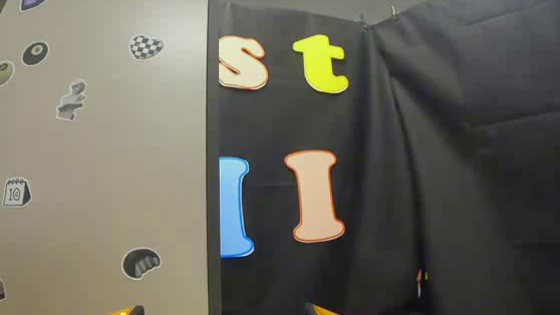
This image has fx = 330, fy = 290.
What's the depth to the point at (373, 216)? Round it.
~34 inches.

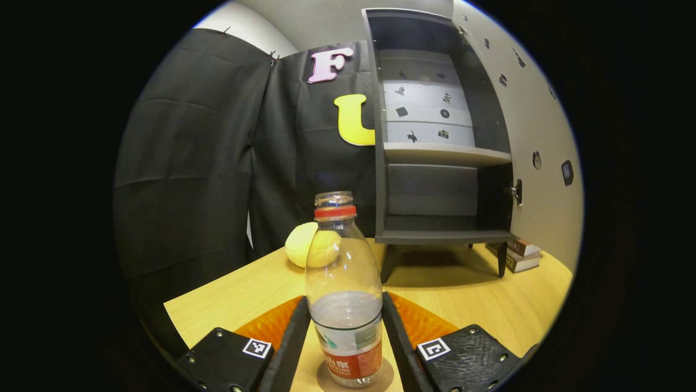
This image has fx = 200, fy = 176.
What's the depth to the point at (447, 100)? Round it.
~26 inches.

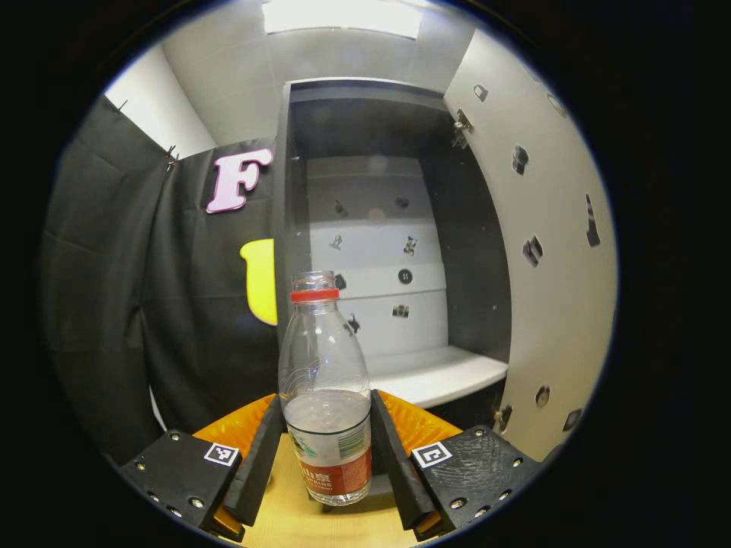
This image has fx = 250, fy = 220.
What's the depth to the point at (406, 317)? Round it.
~25 inches.

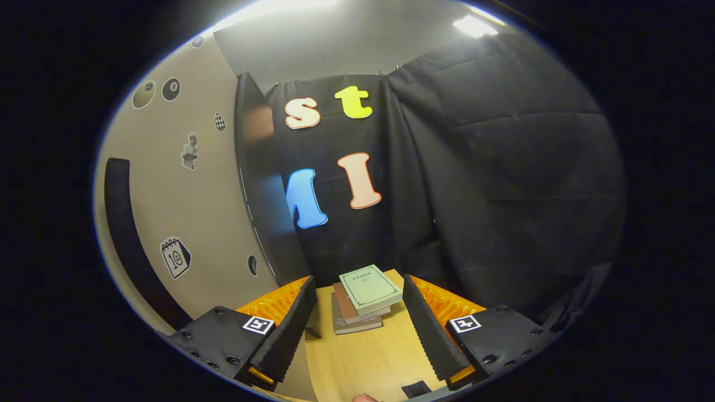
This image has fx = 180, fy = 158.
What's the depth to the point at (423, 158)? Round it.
~29 inches.

